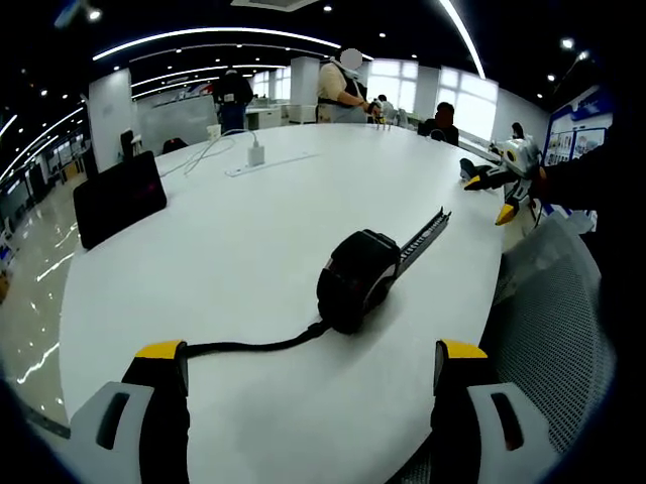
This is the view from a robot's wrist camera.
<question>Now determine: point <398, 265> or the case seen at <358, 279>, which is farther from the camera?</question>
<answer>Point <398, 265></answer>
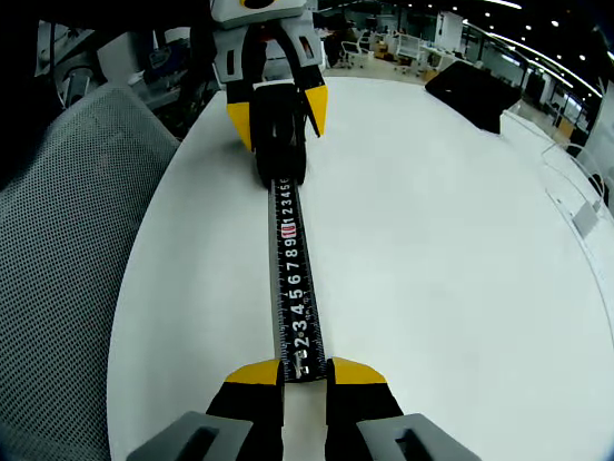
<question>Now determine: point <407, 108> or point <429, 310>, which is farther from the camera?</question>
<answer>Point <407, 108></answer>
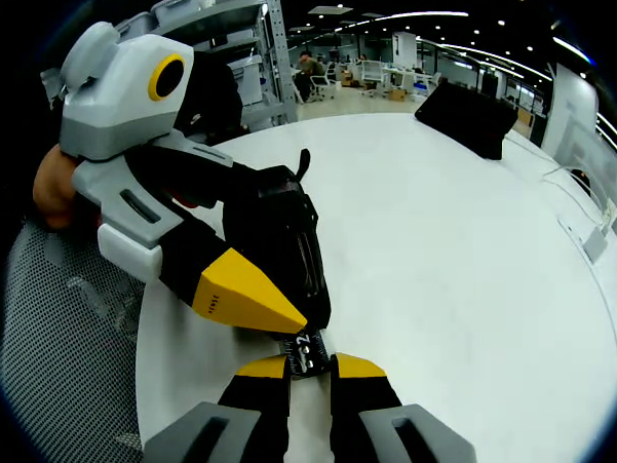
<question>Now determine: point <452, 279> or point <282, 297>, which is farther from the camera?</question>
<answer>Point <452, 279></answer>
